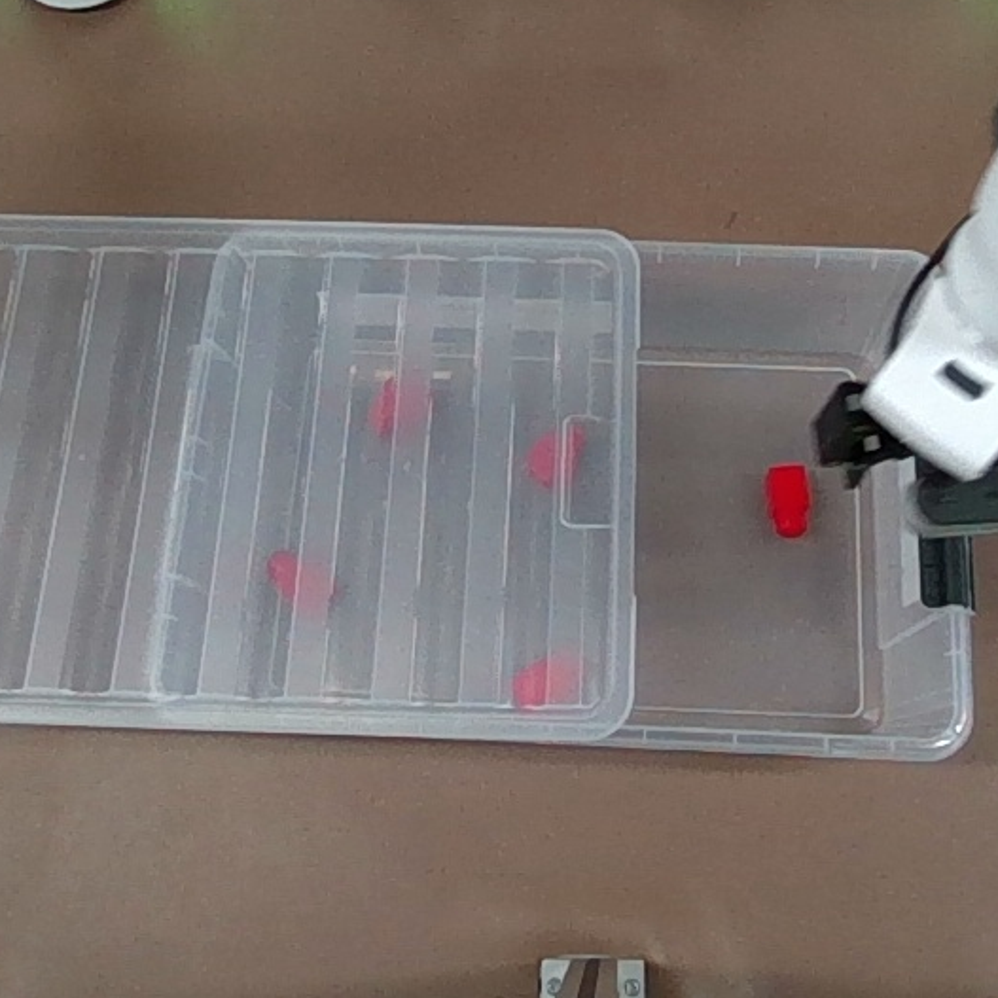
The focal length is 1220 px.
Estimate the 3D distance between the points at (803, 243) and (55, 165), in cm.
75.9
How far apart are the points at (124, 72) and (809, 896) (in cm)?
103.7
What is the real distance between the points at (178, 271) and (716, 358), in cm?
48.8
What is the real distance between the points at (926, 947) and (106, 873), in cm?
66.7
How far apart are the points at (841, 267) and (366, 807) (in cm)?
65.6
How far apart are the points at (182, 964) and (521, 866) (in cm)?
28.0
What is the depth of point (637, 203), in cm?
121.0
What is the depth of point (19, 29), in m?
1.296
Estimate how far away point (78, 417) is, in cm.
93.6
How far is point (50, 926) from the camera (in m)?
0.990
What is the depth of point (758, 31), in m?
1.282
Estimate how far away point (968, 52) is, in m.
1.263
